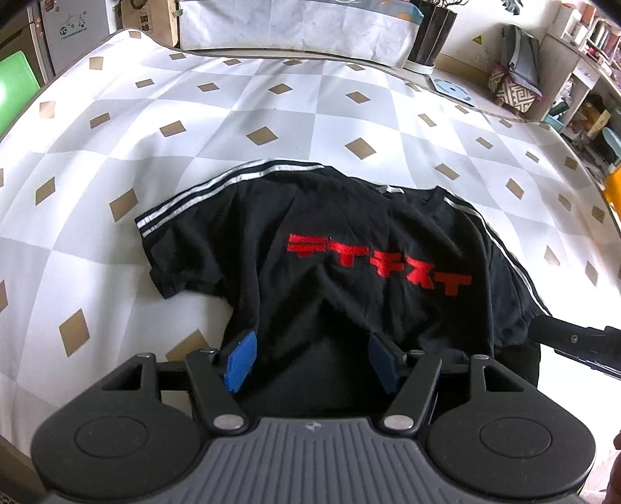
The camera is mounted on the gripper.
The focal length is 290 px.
pixel [258, 54]-pixel [90, 179] closer to camera:
pixel [90, 179]
measured depth of pixel [425, 149]:
0.506 meters
depth order pixel [197, 303] vs pixel [175, 129] - farther:
pixel [175, 129]
farther target (pixel [140, 273], pixel [158, 404]):
pixel [140, 273]
pixel [90, 179] to pixel [425, 149] dist:
0.603 meters
